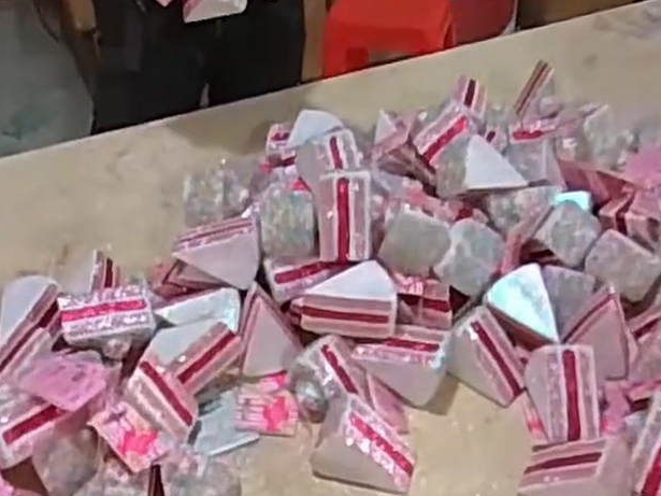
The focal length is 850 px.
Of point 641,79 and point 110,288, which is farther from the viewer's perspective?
point 641,79

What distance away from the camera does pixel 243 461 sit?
79.0 centimetres

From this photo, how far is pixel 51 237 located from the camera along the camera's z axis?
41.29 inches

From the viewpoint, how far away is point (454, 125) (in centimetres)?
96.0

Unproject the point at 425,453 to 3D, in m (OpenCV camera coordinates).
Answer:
(0.087, 0.188, 0.786)

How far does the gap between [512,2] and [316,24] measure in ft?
2.937

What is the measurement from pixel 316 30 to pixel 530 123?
3.872ft

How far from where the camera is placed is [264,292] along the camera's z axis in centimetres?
86.2

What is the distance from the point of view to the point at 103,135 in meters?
1.196

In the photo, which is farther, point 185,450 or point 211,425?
point 211,425

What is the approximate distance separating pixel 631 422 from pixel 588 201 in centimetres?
28.0

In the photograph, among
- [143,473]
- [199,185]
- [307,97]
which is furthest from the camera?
[307,97]

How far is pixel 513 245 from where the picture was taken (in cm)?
85.7

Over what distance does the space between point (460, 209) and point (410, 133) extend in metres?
0.111

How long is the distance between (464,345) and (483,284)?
0.064 m

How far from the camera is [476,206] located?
2.957 ft

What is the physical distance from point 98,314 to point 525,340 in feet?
1.367

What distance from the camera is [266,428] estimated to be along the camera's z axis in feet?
2.659

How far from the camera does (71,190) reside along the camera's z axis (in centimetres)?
111.3

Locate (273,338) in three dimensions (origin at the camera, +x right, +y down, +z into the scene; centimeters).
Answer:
(-5.6, 8.9, 83.8)

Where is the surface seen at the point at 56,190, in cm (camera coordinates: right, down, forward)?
(-36.1, -7.5, 111.6)

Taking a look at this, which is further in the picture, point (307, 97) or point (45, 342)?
point (307, 97)

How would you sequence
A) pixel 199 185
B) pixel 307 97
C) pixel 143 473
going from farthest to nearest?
pixel 307 97, pixel 199 185, pixel 143 473
